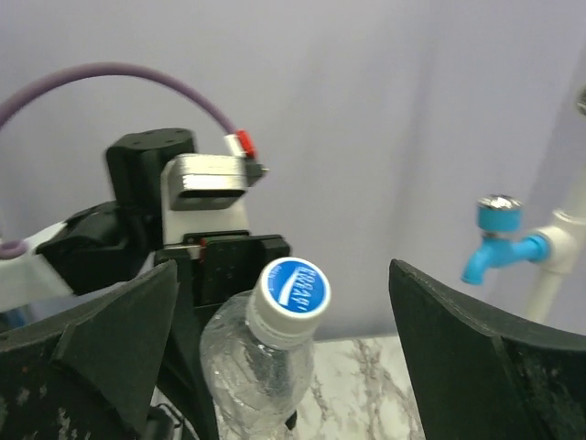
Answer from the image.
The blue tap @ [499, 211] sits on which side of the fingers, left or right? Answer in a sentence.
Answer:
I'm going with right.
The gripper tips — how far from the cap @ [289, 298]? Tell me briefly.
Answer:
Something like 1.5 cm.
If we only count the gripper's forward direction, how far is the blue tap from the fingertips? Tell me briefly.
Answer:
13.5 cm more.
